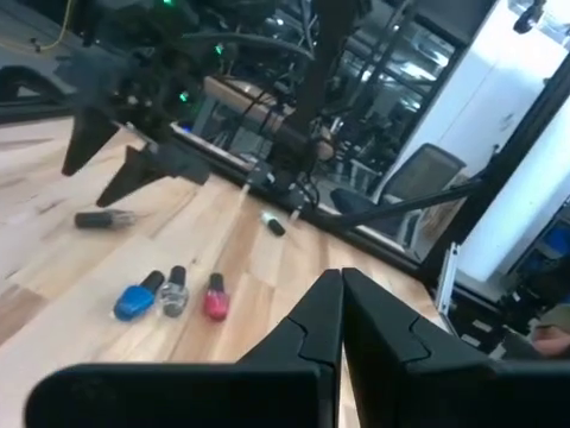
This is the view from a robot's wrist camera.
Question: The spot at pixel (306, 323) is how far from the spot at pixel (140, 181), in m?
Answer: approx. 0.361 metres

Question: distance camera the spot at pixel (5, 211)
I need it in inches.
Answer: approx. 14.6 inches

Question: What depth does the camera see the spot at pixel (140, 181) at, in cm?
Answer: approx. 39.6 centimetres

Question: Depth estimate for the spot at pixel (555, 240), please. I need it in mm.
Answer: approx. 3511 millimetres

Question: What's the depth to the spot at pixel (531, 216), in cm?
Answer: approx. 352.2 centimetres

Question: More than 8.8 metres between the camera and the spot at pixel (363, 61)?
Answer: no

